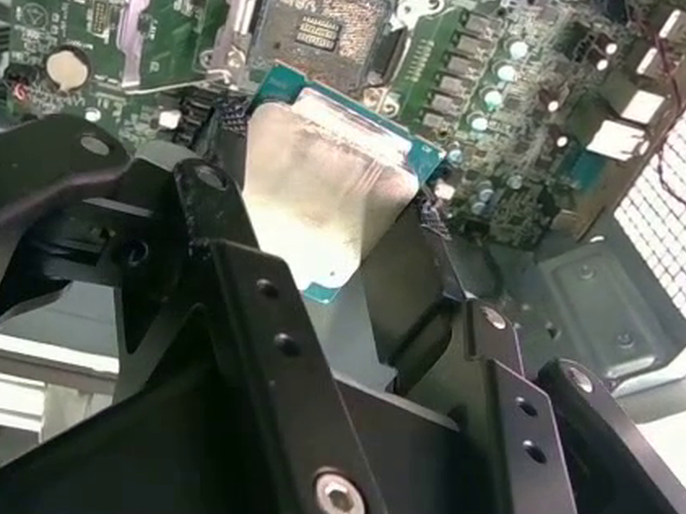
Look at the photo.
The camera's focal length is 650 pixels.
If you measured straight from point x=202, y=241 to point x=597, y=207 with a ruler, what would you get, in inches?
I'd say 11.6 inches.
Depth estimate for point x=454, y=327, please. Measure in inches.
I'd estimate 4.7 inches.
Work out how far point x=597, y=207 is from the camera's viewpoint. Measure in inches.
Roughly 13.5 inches from the viewpoint.
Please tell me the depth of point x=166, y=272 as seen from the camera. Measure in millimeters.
104 millimeters from the camera.
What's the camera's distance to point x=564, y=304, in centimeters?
I'd say 31.4 centimeters.
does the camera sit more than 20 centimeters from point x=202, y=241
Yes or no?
no
